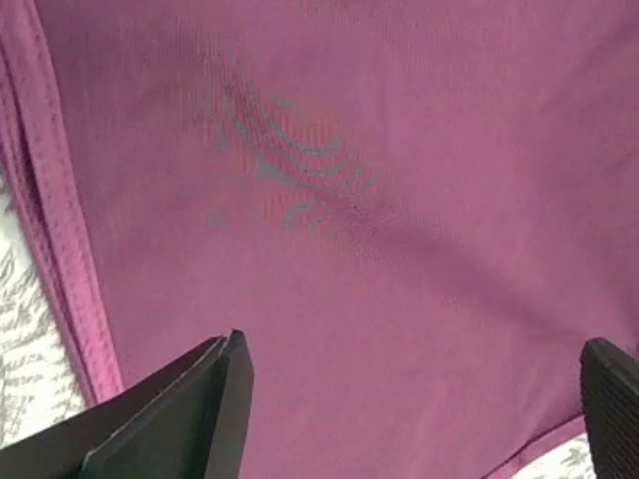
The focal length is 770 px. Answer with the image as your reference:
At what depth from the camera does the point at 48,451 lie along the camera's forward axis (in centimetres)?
9.2

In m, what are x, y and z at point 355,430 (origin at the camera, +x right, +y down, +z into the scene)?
(0.013, 0.066, 0.264)

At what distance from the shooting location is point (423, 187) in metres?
0.246

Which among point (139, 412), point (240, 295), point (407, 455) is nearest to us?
point (139, 412)

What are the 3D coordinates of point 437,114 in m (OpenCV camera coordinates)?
(0.038, -0.040, 0.240)

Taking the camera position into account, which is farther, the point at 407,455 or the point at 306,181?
the point at 407,455

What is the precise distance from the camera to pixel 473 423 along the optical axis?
0.304 metres

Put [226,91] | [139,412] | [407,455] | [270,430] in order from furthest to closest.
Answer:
[407,455]
[270,430]
[226,91]
[139,412]

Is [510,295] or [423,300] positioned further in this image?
[510,295]

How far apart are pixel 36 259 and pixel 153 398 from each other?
8.7 cm

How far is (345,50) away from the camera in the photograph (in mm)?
213

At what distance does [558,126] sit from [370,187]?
8.6 cm

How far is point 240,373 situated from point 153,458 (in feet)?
0.147

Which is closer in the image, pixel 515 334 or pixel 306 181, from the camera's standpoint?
pixel 306 181

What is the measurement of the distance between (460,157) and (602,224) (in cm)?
8.7

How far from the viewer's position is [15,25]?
160 millimetres

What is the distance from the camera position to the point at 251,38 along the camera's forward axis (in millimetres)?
195

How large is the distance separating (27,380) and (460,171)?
14.3cm

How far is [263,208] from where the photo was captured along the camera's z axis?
8.40 inches

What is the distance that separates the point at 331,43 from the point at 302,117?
0.071 ft

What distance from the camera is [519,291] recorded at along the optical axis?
0.290m

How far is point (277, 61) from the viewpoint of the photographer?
0.201 meters

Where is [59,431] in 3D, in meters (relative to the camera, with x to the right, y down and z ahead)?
(-0.032, 0.024, 0.100)
